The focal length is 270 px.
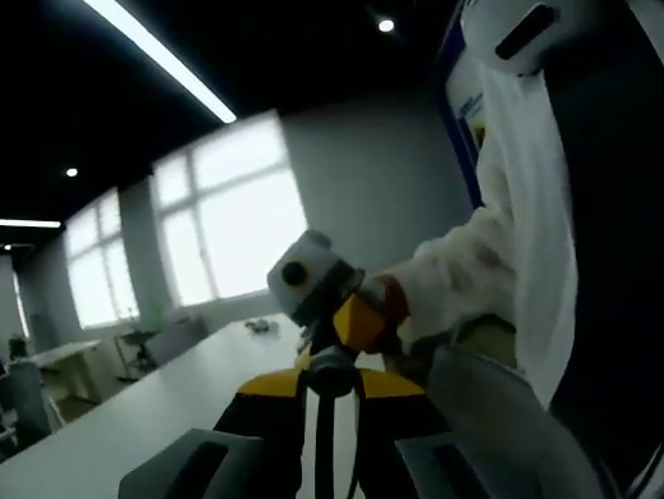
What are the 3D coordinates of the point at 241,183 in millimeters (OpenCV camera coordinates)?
(-914, -664, 2569)

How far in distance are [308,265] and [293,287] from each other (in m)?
0.03

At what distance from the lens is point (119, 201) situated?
2632 millimetres

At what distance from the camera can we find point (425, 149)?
2425 mm

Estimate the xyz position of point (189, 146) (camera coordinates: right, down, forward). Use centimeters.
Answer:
(-159.6, -115.9, 259.5)

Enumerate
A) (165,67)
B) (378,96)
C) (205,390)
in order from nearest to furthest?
1. (205,390)
2. (165,67)
3. (378,96)

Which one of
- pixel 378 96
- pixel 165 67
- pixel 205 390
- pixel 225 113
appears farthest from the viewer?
pixel 378 96

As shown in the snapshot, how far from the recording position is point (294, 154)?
8.228 ft

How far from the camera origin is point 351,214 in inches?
98.06

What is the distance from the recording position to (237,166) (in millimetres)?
2560

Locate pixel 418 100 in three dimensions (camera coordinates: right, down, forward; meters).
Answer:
(0.907, -1.546, 2.409)

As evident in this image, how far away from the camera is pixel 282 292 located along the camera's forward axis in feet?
0.84

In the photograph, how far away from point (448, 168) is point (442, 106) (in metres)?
0.64

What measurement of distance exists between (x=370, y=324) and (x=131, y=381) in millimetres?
3732

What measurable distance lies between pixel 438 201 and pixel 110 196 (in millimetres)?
3940

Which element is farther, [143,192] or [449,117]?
[143,192]

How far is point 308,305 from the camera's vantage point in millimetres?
249

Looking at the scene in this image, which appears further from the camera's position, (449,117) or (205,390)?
(449,117)

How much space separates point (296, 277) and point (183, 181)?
116.42 inches

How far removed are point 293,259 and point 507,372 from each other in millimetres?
287

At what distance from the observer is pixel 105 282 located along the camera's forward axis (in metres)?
2.69

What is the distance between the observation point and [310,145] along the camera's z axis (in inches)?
98.23

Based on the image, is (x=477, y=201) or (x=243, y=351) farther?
(x=477, y=201)
